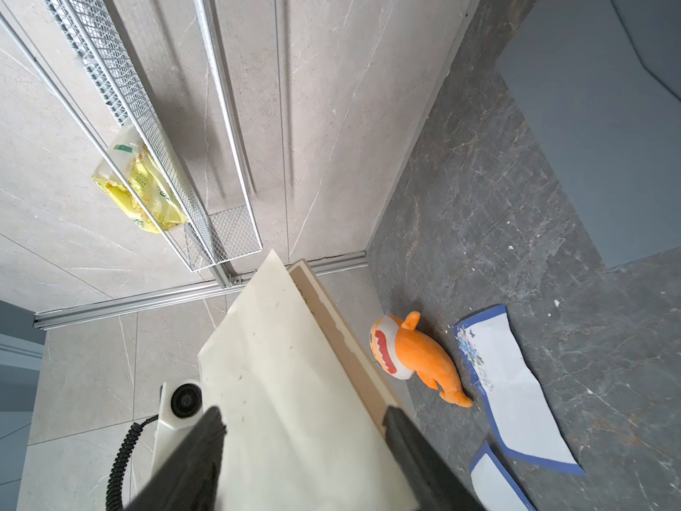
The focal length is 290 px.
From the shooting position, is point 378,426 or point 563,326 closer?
point 378,426

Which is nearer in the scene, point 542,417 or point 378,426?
point 378,426

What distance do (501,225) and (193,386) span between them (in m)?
0.356

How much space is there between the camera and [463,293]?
0.447 metres

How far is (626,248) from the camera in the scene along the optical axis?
0.248m

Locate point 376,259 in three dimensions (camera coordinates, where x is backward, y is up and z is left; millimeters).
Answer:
(-769, -10, -88)

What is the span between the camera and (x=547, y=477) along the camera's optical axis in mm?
362

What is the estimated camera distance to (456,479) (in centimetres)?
6.7

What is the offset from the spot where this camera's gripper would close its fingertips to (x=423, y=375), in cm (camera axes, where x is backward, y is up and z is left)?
(-45.3, -15.5, -15.8)

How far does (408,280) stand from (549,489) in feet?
1.101

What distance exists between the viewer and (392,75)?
1.358 ft

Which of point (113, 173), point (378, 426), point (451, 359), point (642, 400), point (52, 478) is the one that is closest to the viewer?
point (378, 426)

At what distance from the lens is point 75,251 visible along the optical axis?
1.704 ft

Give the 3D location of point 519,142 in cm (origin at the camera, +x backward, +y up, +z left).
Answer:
(-31.7, 10.8, -18.0)

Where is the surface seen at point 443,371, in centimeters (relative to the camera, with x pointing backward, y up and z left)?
(-48.8, -17.6, -16.3)

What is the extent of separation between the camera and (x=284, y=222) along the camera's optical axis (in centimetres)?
64.7

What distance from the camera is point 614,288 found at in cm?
26.1

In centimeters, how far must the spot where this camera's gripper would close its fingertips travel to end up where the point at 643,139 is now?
28.5

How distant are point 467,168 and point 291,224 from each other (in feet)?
1.268

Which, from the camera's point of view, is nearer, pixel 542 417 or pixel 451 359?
pixel 542 417

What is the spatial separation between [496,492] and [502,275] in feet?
1.008

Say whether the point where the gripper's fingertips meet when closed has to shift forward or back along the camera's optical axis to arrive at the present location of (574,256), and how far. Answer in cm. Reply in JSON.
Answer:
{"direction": "forward", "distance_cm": 19.1}

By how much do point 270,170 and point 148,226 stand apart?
8.88 inches

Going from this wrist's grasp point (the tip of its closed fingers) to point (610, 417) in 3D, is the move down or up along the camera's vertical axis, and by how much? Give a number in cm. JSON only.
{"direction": "down", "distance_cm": 8.3}

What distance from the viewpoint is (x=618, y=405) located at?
0.275 meters

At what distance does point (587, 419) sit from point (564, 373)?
1.52 inches

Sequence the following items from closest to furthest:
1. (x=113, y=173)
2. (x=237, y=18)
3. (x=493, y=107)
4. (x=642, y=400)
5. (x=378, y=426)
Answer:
1. (x=378, y=426)
2. (x=642, y=400)
3. (x=113, y=173)
4. (x=237, y=18)
5. (x=493, y=107)
